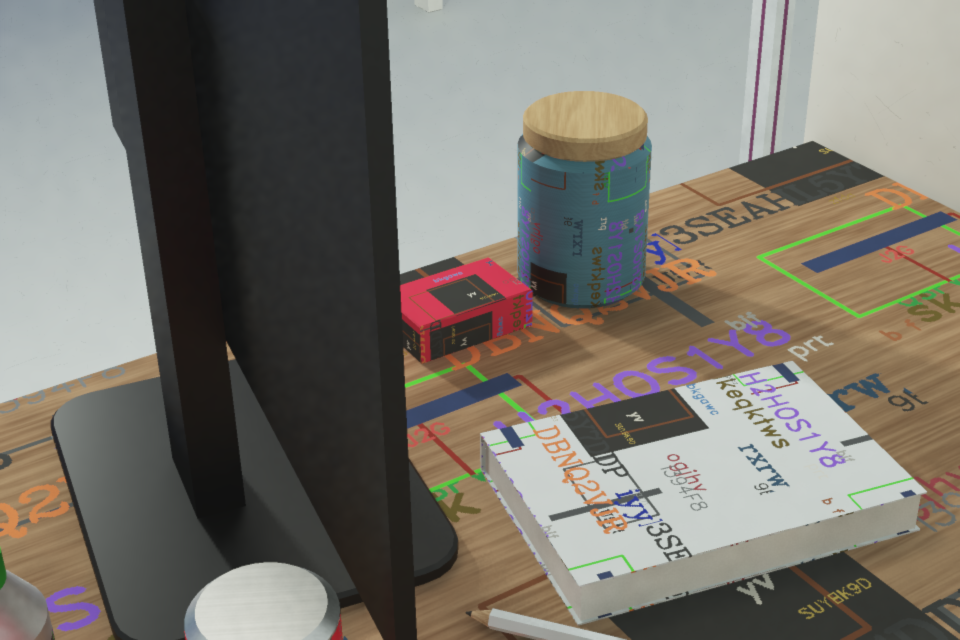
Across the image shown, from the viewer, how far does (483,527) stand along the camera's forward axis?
2.455 feet

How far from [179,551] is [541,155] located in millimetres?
324

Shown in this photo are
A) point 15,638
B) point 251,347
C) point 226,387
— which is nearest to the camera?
point 15,638

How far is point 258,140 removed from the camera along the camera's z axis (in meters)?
0.546

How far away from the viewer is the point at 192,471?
2.383 ft

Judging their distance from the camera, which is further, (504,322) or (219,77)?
(504,322)

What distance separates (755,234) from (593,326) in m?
0.166

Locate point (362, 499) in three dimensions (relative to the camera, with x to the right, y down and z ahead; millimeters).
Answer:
(-41, 62, 516)

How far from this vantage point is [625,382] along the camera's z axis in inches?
33.78

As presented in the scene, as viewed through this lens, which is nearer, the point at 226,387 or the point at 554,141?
the point at 226,387

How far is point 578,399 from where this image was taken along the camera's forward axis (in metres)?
0.844

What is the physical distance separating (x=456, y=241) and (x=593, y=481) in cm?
205.0

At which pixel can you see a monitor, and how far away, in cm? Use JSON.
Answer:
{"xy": [292, 301], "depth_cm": 55.2}

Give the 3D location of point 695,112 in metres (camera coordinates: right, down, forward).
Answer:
(0.475, -0.457, 3.267)

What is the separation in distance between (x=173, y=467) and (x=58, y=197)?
2300mm

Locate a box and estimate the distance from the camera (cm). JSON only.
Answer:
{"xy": [462, 309], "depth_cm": 87.9}

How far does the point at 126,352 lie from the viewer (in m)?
2.460

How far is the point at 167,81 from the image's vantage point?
0.625 metres

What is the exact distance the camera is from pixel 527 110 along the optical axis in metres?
0.904
